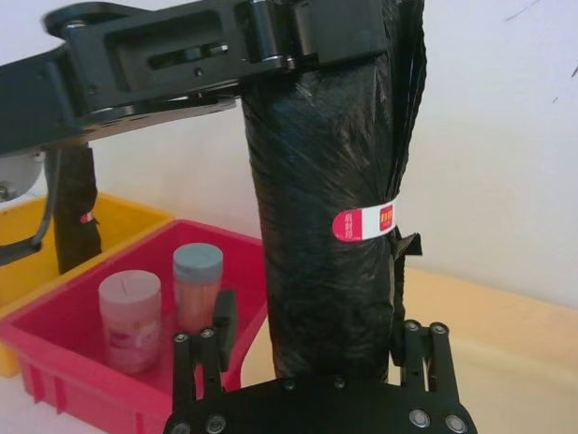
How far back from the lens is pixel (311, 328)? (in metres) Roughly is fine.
Depth: 0.13 m.

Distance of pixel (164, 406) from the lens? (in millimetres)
232 mm or so.

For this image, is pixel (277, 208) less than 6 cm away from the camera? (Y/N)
N.

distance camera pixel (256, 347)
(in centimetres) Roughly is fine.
29 cm from the camera.

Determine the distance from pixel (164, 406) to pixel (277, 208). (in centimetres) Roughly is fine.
Roughly 19 cm in a straight line.

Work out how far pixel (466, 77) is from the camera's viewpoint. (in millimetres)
Close to 387 mm.

